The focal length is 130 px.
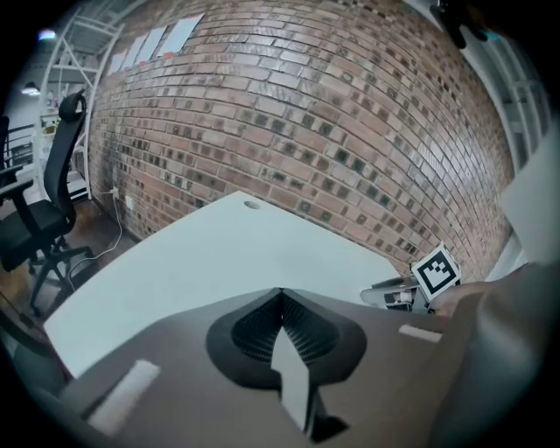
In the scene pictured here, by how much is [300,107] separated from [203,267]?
1.846ft

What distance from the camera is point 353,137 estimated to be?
401 mm

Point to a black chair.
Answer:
[38, 219]

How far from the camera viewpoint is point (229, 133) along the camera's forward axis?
1.460 feet

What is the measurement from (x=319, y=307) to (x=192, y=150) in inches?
27.33

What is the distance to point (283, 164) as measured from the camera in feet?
1.562

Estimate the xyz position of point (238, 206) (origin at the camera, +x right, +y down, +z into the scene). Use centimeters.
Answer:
(-12.6, -5.2, 39.8)

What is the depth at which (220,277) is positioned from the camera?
0.568 feet

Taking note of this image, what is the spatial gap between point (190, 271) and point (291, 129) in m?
0.517

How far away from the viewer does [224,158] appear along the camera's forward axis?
1.601ft

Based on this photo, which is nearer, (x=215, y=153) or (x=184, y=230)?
(x=184, y=230)

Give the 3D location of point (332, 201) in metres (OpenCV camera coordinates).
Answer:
(0.217, -0.086, 0.510)

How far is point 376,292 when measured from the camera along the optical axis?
0.209 m

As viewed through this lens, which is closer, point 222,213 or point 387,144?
point 222,213

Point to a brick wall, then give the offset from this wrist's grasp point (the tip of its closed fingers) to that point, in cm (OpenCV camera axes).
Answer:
(332, 131), offset (19.0, -38.8, 29.5)

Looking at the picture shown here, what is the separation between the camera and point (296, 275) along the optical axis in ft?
0.795

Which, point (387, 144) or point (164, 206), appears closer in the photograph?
point (387, 144)

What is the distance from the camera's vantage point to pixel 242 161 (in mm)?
487

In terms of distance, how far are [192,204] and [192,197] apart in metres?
0.037
